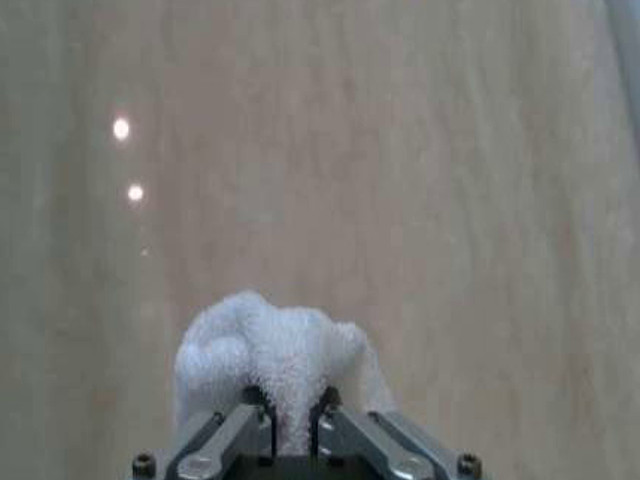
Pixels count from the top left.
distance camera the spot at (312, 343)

20.0 centimetres

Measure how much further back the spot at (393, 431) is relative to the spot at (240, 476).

3.1 centimetres

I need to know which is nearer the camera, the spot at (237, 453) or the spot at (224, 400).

the spot at (237, 453)

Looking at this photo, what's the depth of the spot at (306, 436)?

18.6 centimetres

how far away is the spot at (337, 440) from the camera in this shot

17.0 centimetres

